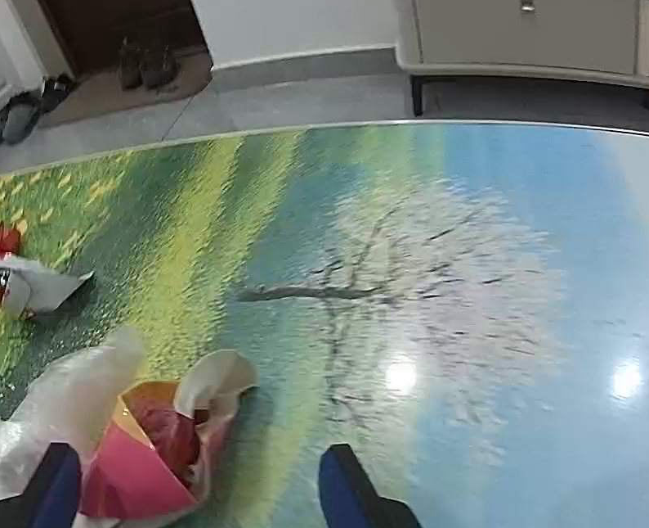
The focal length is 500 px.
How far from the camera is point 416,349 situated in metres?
0.16

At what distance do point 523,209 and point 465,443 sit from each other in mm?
110

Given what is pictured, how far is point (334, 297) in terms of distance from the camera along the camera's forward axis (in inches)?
7.23

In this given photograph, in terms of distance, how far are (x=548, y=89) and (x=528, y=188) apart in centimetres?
128.3

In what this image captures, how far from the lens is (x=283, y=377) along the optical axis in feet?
0.53

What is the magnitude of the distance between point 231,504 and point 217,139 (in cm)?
22.1

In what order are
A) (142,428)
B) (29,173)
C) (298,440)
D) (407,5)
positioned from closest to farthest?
(142,428), (298,440), (29,173), (407,5)

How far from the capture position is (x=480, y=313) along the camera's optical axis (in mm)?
168

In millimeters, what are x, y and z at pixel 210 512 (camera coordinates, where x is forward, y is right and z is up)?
(128, -30, -70)

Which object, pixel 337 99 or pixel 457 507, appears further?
pixel 337 99

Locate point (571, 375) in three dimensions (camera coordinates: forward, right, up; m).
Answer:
(0.145, 0.081, -0.032)

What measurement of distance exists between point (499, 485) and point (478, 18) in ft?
3.86

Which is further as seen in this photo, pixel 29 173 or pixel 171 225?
pixel 29 173

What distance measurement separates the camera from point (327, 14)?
1.40 meters

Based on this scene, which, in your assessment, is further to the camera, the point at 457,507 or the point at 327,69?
the point at 327,69

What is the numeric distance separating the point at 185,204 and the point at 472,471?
18.5 centimetres

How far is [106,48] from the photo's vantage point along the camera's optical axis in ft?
6.95

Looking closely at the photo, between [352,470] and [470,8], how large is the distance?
1193 mm

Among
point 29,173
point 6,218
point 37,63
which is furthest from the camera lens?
point 37,63

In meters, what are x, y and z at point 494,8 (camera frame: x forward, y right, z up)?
(1.030, 0.428, 0.595)

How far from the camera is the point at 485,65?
1139mm

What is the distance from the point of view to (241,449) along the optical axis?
14.2 cm

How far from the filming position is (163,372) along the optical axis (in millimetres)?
169
